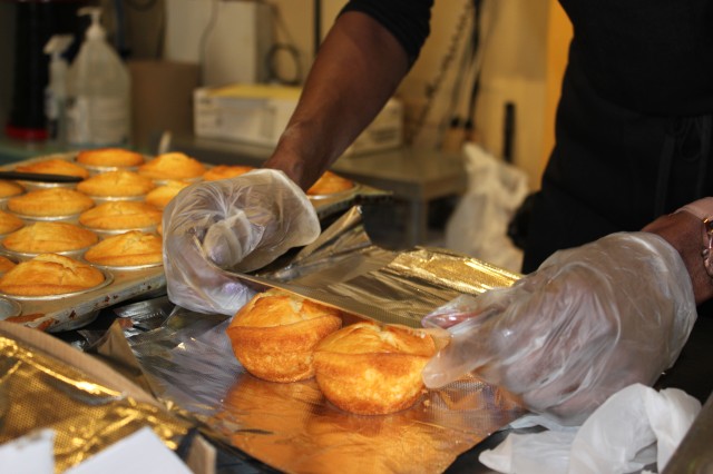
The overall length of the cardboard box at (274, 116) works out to 11.7 in.
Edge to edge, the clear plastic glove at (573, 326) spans 4.7 in.
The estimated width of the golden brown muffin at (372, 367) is 3.8 in.
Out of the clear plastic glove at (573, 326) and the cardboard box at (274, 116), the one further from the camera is the cardboard box.
